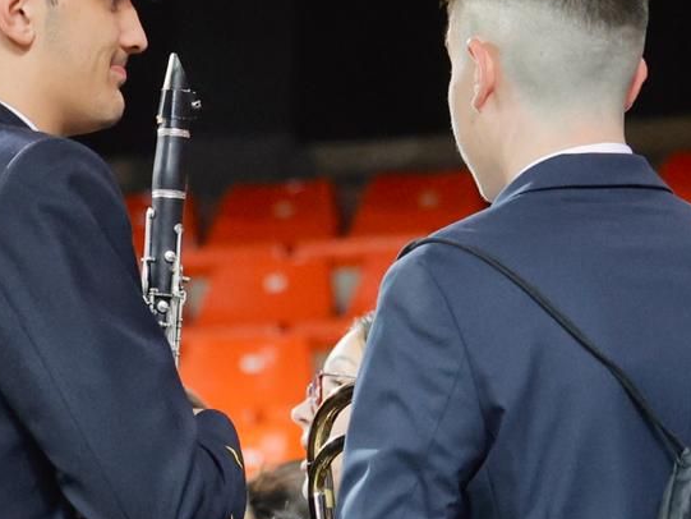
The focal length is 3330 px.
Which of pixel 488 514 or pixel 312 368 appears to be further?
pixel 312 368

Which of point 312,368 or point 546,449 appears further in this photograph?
point 312,368

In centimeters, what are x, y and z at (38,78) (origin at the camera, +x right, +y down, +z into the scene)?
(-41, -24, 442)

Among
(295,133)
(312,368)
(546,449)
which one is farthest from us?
(295,133)

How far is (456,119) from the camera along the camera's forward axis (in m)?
4.37

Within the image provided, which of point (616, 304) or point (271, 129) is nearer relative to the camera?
point (616, 304)

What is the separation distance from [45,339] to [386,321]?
1.35 feet

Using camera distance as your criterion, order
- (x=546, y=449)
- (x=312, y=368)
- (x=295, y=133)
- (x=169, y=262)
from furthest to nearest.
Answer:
(x=295, y=133) → (x=312, y=368) → (x=169, y=262) → (x=546, y=449)

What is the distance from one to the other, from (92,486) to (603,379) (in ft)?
2.04

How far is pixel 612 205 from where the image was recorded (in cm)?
414

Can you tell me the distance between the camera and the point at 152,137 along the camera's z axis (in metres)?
18.9

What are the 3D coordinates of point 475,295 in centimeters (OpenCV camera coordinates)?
(15, 4, 395)

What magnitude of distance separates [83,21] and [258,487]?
3596mm

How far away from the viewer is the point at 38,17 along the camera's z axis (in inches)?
173

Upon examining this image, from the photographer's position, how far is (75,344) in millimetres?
4008

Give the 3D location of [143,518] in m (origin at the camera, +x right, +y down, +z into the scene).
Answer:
(-0.24, 0.31, 3.97)

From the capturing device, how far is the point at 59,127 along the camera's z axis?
451 centimetres

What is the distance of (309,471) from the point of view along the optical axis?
4.87 m

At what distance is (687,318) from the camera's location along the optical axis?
4.03 m

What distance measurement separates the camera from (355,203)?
1831 centimetres

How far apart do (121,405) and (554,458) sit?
0.53 metres

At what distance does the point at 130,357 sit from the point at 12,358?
0.48 feet

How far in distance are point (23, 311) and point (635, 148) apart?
513 inches
